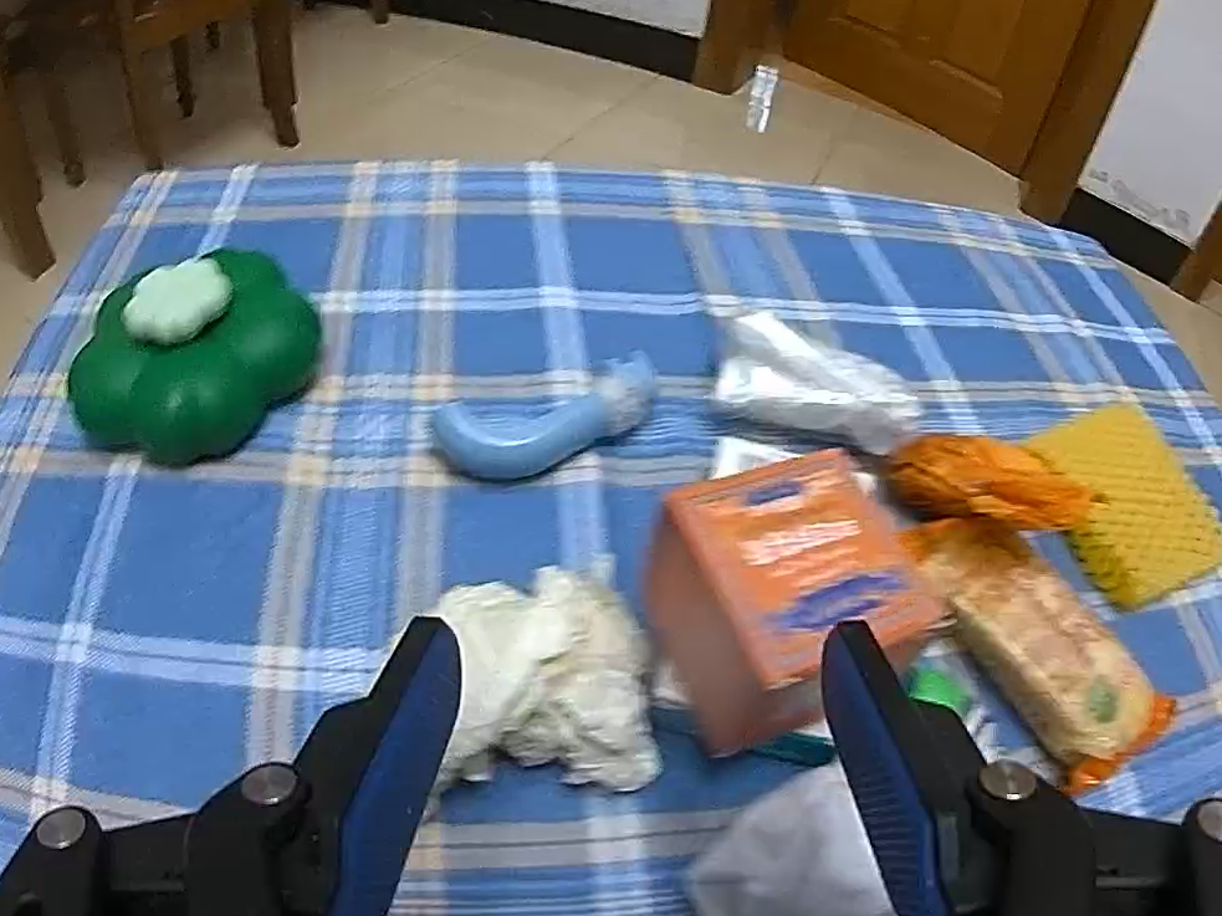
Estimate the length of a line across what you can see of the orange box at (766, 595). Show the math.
Physical span ~ 5.8 cm
Endpoints: (659, 647), (895, 533)
Apparent span = sqrt((895 - 659)**2 + (647 - 533)**2) = 262 px
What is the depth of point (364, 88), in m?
1.614
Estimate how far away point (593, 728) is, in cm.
15.7
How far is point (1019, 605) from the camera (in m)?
0.201
